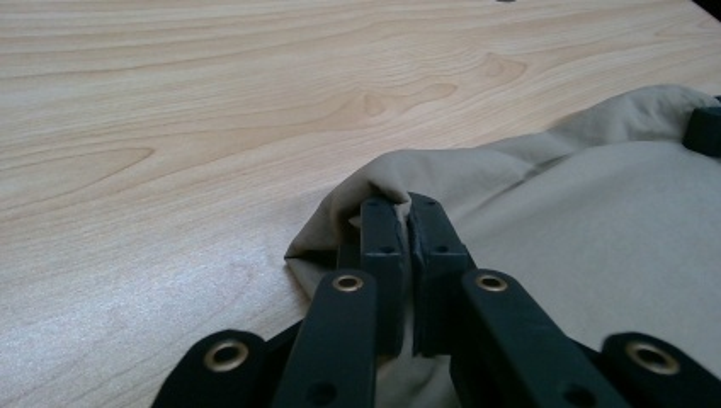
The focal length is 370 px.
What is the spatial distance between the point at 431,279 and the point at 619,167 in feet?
0.543

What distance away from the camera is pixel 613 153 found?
193 millimetres

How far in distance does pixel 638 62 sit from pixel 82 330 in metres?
0.384

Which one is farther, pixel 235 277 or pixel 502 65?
pixel 502 65

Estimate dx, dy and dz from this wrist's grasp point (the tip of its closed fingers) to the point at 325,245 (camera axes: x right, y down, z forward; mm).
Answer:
(-21, 6, 4)

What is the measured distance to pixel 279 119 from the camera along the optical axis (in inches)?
6.82

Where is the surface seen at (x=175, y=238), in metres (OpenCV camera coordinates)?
(-0.067, 0.012, 0.133)

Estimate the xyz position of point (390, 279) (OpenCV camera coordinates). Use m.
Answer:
(0.006, 0.016, 0.079)

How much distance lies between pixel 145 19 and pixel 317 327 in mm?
198

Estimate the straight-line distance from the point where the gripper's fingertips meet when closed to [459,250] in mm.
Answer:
35

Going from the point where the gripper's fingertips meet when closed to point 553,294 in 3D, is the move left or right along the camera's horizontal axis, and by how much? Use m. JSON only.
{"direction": "right", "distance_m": 0.065}

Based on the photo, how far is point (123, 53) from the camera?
0.562 ft

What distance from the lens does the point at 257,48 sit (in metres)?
0.195

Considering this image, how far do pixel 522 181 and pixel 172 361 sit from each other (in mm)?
165

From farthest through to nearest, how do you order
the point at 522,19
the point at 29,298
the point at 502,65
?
the point at 522,19 > the point at 502,65 > the point at 29,298

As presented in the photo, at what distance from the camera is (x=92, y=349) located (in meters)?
0.110

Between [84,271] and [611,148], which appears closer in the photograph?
[84,271]

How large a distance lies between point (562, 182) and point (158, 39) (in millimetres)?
211

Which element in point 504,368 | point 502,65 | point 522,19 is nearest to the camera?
point 504,368

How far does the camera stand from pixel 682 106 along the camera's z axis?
0.198m

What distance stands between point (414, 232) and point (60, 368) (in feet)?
0.358

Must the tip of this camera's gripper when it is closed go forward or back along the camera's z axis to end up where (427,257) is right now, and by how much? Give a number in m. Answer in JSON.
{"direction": "back", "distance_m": 0.034}

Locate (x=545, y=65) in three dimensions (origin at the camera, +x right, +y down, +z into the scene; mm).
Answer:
(128, -96, 254)

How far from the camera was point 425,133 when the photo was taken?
0.628 ft

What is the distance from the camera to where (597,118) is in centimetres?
20.4

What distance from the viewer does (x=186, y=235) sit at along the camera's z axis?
0.135m
